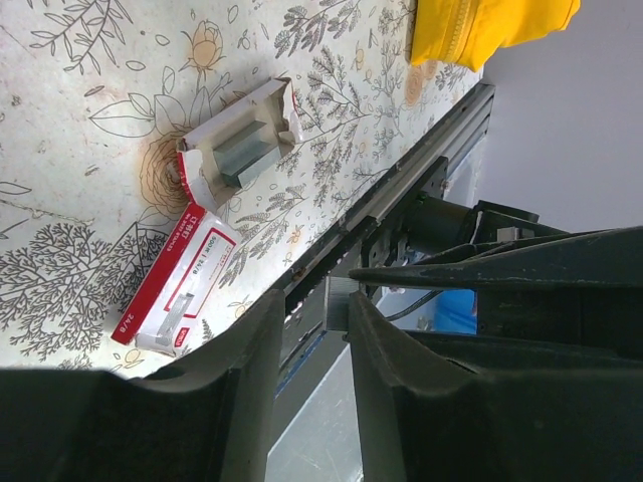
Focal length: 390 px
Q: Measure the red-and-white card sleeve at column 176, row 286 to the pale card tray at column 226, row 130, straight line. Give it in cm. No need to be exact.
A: 8
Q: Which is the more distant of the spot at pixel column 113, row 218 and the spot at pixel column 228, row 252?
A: spot at pixel column 228, row 252
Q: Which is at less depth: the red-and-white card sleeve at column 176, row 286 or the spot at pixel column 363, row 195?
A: red-and-white card sleeve at column 176, row 286
